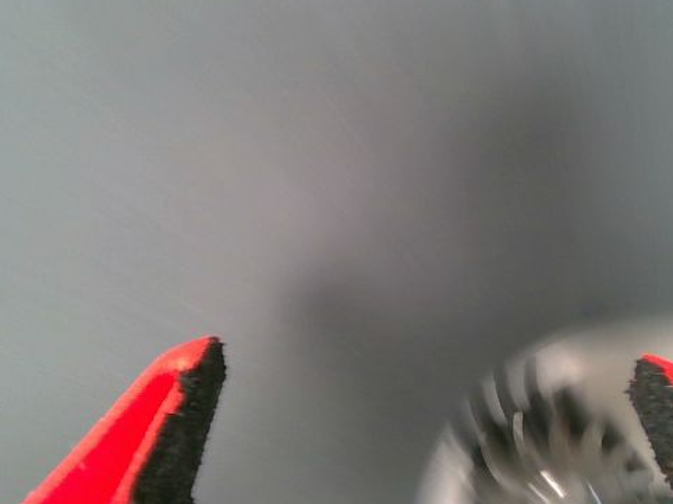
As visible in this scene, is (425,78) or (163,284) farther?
(163,284)

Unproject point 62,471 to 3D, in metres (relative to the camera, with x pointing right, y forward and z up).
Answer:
(-0.033, 0.068, -0.026)

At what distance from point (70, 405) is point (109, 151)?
79 millimetres

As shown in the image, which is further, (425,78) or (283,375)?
(283,375)

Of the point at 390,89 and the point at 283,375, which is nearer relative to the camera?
the point at 390,89

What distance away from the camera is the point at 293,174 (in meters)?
0.15

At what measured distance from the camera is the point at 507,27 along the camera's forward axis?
13.5cm

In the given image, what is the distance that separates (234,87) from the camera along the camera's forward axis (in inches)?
5.75

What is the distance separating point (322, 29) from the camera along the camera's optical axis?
140 millimetres

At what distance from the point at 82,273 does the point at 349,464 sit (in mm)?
97

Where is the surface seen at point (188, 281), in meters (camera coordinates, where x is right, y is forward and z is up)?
(-0.042, 0.160, -0.008)

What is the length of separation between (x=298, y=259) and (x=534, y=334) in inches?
2.76

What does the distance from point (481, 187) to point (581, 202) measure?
0.03 metres

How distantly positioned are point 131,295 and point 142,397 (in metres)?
0.09

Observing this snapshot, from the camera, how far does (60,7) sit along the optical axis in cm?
14.6

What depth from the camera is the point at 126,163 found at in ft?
0.51

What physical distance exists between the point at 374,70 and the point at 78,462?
0.11 meters

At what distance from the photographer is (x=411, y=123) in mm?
143

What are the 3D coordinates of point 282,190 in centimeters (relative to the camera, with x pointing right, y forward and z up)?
(-1.5, 15.1, 1.7)

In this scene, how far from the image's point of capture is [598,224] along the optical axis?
142mm

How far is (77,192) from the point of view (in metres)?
0.16
